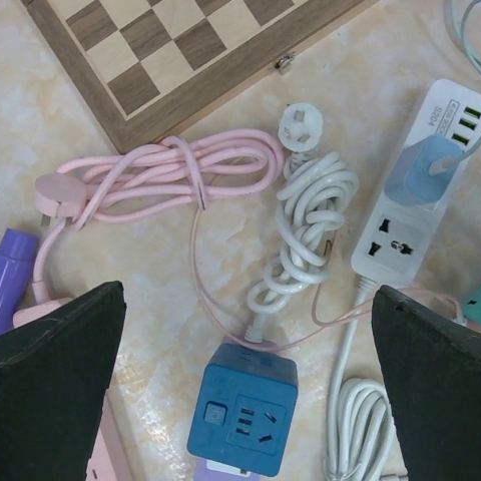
Q: Which horizontal side of the white power strip at pixel (x=397, y=230) does the robot's hand occupy in the photo?
(A) right
(B) left
A: B
Q: Should the smooth blue plug at pixel (x=415, y=187) go left or right, in this view, to end up in line with the gripper?
(A) right
(B) left
A: B
